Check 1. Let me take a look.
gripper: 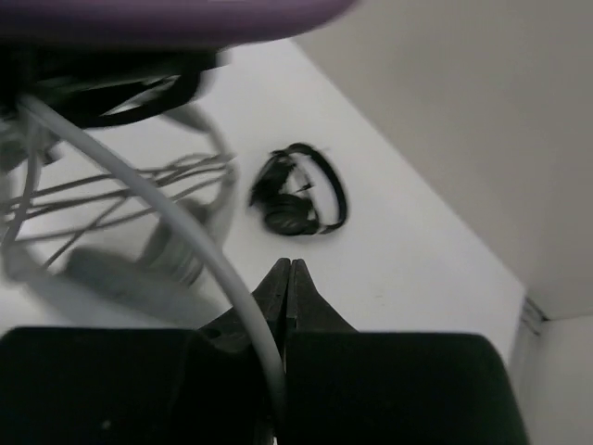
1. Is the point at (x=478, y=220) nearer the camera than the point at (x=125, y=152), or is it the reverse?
point at (x=125, y=152)
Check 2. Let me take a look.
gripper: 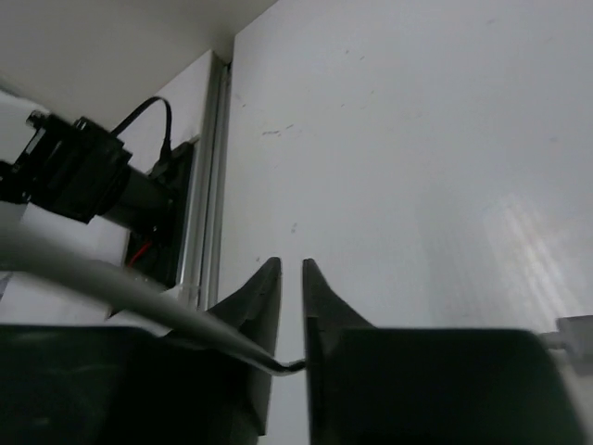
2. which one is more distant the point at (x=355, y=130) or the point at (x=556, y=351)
point at (x=355, y=130)
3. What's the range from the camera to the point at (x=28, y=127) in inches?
11.6
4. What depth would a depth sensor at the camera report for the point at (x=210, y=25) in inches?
21.1
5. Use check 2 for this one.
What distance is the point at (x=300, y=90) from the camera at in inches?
14.9
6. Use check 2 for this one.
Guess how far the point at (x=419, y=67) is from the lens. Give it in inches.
11.4
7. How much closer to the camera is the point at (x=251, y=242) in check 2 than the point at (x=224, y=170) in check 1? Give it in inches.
8.9
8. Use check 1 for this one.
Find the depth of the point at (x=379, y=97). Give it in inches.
27.5
